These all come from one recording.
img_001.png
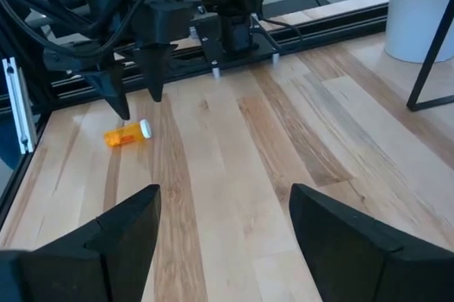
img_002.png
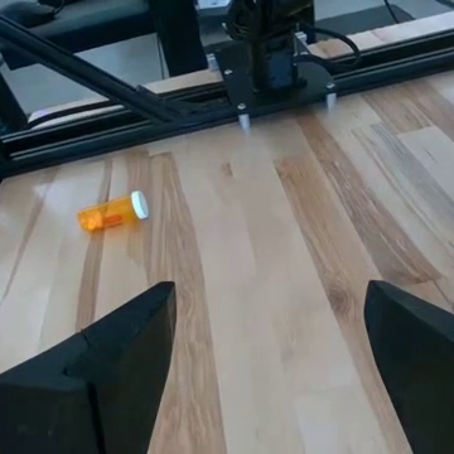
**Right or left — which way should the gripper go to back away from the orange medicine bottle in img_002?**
right

